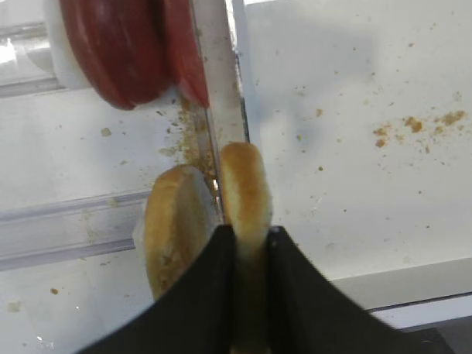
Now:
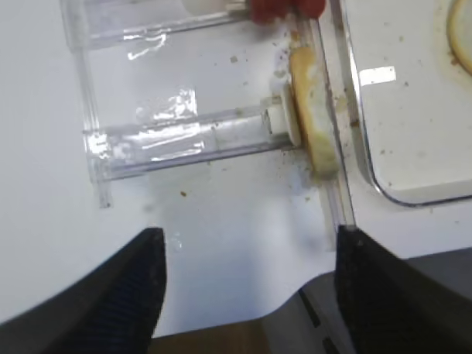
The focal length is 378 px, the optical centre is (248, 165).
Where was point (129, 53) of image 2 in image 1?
out of view
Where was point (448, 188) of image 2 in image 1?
[359, 284]
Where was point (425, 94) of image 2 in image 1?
[345, 179]
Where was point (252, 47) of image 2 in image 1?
[130, 116]
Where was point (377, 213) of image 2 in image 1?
hidden
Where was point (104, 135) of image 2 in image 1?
out of view
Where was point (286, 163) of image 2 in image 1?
hidden
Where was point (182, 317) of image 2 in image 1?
out of view
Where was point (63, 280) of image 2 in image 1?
out of view
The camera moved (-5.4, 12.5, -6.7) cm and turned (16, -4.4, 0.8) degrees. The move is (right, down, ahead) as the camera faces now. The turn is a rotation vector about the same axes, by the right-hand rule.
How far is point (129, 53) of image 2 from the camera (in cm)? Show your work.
Match in image 1: out of view, so can't triangulate
Depth ≈ 28.9 cm
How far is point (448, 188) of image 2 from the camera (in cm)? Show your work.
Match in image 1: (359, 284)
Lens distortion: small
Corrected for the turn = (359, 284) rotated by (-16, 4.4, -0.8) degrees = (413, 419)
Shift in y = 419 − 188 = 231 px
Pixels from centre = 419 − 165 = 254 px
Depth = (focal length × move down − pixels from centre × move ahead) ÷ shift = (378 × 12.5 − 254 × (-6.7)) ÷ 231 = (4725 − (-1701.8)) ÷ 231 = 6426.8 ÷ 231 = 27.8 cm
